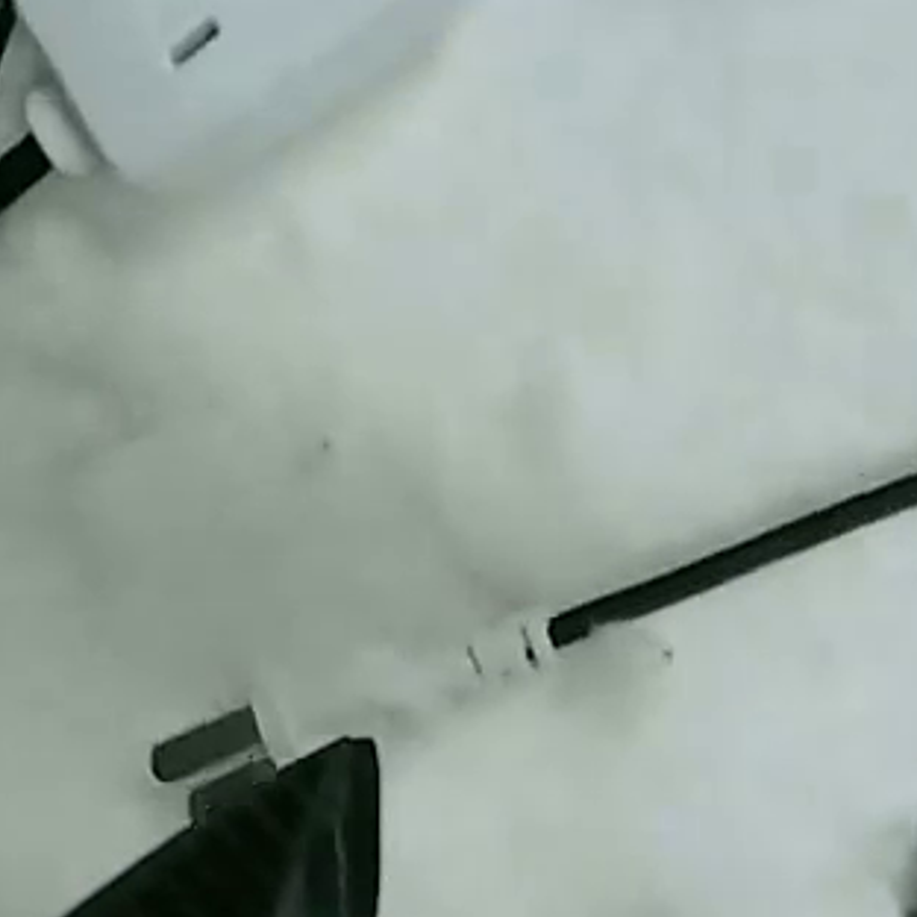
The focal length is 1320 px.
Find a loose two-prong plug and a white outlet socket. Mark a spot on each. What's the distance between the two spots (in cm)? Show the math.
Loose two-prong plug: at (412, 674), depth ≈ 17.8 cm
White outlet socket: at (236, 1), depth ≈ 14.8 cm
Difference across the image ≈ 7.8 cm
Depth difference = 17.8 - 14.8 = 3.0 cm
Total distance = √(difference across the image² + depth difference²) = √(7.8² + 3.0²) = 8.4 cm
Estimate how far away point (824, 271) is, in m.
0.162
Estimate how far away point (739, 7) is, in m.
0.159
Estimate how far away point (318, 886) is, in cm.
12.0
